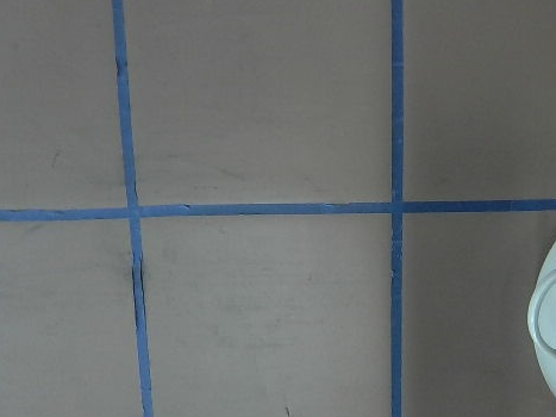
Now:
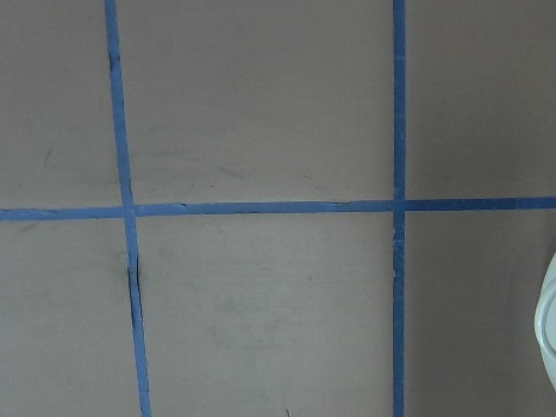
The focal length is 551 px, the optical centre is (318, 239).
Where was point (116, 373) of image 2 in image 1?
[119, 371]
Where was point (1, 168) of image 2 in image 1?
[10, 170]
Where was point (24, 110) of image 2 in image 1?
[33, 113]
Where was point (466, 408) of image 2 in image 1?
[462, 406]
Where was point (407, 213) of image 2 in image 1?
[405, 215]
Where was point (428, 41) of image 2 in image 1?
[424, 48]
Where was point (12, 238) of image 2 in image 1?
[19, 239]
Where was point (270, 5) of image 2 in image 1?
[273, 13]
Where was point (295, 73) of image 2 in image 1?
[297, 79]
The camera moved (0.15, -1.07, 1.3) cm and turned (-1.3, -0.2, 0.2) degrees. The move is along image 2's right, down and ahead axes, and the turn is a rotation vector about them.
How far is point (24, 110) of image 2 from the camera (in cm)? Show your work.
In image 1: (33, 113)
Lens distortion: small
Corrected for the turn = (33, 113) rotated by (1.3, 0.2, -0.2) degrees = (33, 101)
Disparity in x = 33 − 24 = 9 px, too small to triangulate
Estimated depth ≈ 48.4 cm
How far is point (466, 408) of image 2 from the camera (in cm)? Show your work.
In image 1: (462, 406)
Lens distortion: small
Corrected for the turn = (462, 406) rotated by (1.3, 0.2, -0.2) degrees = (464, 392)
Disparity in y = 392 − 408 = -16 px
Pixels from centre = 392 − 239 = 153 px
Depth = (focal length × move down − pixels from centre × move ahead) ÷ disparity = (551 × (-1.07) − 153 × 1.3) ÷ (-16) = (-589.57 − 198.9) ÷ (-16) = -788.47 ÷ (-16) = 49.3 cm
